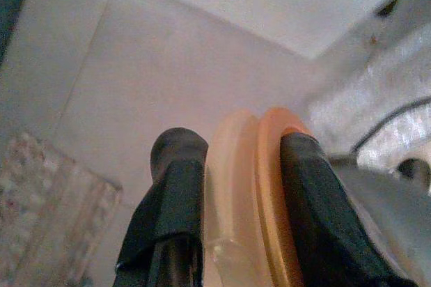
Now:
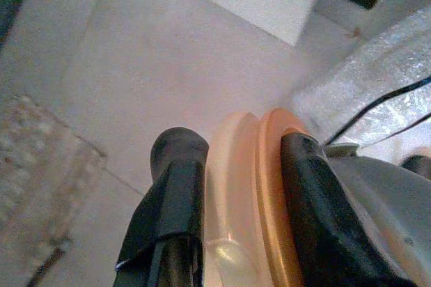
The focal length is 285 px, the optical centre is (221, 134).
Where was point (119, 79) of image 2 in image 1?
[128, 106]
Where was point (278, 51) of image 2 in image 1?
[294, 63]
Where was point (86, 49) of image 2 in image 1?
[89, 78]
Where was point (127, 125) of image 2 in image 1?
[141, 153]
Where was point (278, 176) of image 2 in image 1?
on the gripper
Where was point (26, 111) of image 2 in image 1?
[28, 149]
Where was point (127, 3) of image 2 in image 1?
[129, 26]
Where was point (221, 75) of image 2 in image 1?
[238, 92]
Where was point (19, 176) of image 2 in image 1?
[25, 219]
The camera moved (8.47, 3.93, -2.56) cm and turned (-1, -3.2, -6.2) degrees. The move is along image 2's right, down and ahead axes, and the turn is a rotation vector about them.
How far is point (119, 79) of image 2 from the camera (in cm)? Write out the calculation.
Match in image 1: (128, 106)
Lens distortion: small
Without the rotation = (128, 106) rotated by (1, 3.2, 6.2) degrees = (149, 93)
Parallax in x = 149 - 119 = 30 px
Pixels from centre = 149 - 221 = -72 px
Depth = (focal length * move right - pixels from centre * move ahead) / parallax = (285 * 8.47 - (-72) * (-2.56)) / 30 = (2413.95 - 184.32) / 30 = 2229.63 / 30 = 74.3 cm
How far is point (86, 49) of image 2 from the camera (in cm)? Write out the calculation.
Match in image 1: (89, 78)
Lens distortion: small
Without the rotation = (89, 78) rotated by (1, 3.2, 6.2) degrees = (114, 61)
Parallax in x = 114 - 86 = 28 px
Pixels from centre = 114 - 221 = -107 px
Depth = (focal length * move right - pixels from centre * move ahead) / parallax = (285 * 8.47 - (-107) * (-2.56)) / 28 = (2413.95 - 273.92) / 28 = 2140.03 / 28 = 76.4 cm
